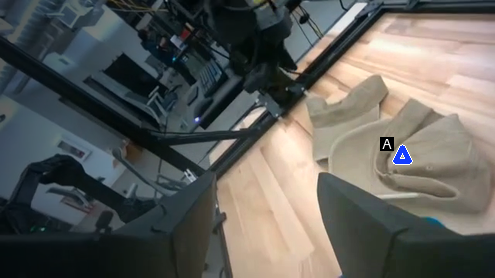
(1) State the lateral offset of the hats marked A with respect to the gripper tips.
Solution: 9.3 inches to the right
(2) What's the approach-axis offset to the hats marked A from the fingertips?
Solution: about 10.4 inches
